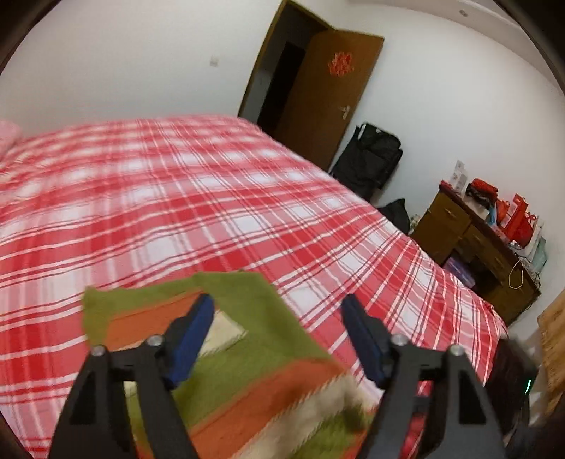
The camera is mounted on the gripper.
**Question:** The point at (336, 190) and the point at (392, 219): which one is nearer to the camera?
**Answer:** The point at (336, 190).

**Question:** What's the z-distance of the point at (391, 316) from the camera? A rough figure will do. Write numbers in words.
**Answer:** Thirty-two centimetres.

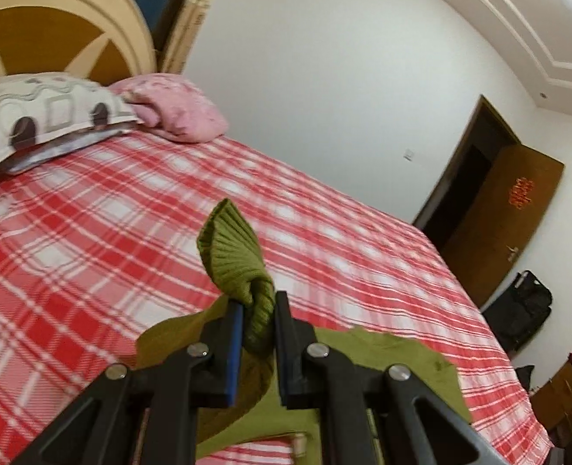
**Question:** The point at (410, 130) and the point at (277, 61): which one is nearer to the camera?
**Answer:** The point at (277, 61).

**Question:** What's the z-distance of the point at (67, 91) from the camera? A rough figure will do. Write numbers in words.
**Answer:** Thirty-five centimetres.

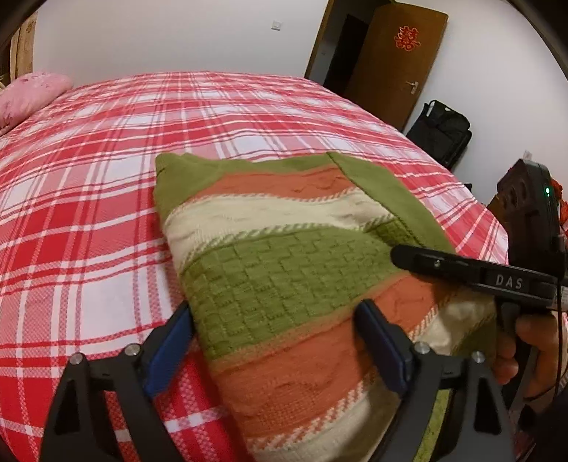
**Question:** What's the z-distance of the point at (91, 309) from the camera? A rough figure will do. Write numbers in words.
**Answer:** Nine centimetres.

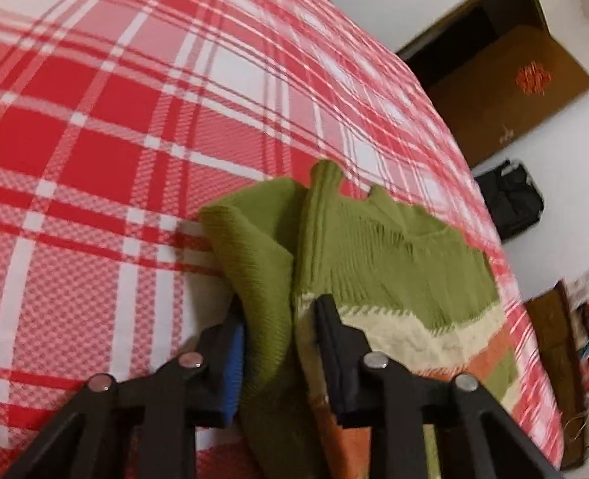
**Question:** What's the z-distance of the point at (281, 213) from the camera? A rough figure will do. Write numbers in words.
**Answer:** Fourteen centimetres.

